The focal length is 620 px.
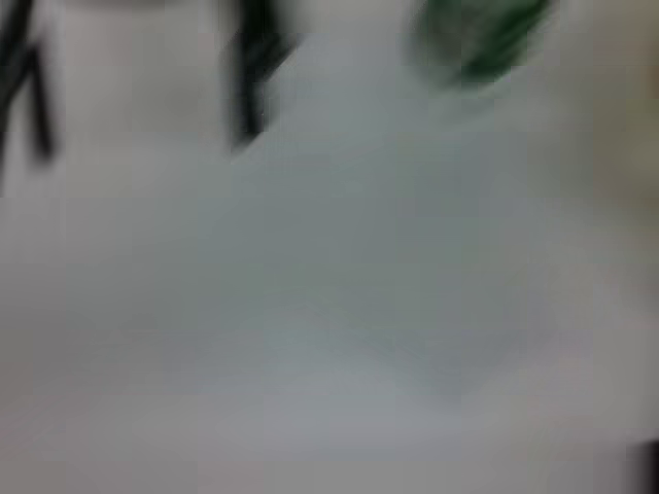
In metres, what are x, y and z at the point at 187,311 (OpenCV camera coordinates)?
(-0.069, 0.029, 0.291)

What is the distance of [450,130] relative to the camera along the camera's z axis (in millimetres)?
320

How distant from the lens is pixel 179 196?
30.4 centimetres

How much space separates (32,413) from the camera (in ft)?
0.904

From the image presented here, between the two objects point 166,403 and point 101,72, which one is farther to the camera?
point 101,72

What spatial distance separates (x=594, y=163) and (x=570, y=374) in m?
0.108

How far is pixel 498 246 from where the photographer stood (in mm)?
308

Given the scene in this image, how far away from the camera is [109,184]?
0.997ft

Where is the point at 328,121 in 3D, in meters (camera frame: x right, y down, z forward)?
(-0.004, -0.065, 0.318)

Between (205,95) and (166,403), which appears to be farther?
(205,95)

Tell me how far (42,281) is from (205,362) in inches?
3.33

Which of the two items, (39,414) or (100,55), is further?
(100,55)

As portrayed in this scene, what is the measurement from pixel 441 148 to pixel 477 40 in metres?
0.064

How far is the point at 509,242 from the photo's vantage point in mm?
309

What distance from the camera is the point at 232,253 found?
29.9 cm

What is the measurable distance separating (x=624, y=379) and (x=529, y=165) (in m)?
0.113

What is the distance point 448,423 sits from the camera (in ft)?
0.937

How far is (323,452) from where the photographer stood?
279mm

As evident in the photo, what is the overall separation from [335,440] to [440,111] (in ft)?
0.561

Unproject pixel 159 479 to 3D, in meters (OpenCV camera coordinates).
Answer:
(-0.076, 0.100, 0.271)

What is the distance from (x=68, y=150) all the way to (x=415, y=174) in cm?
17.1
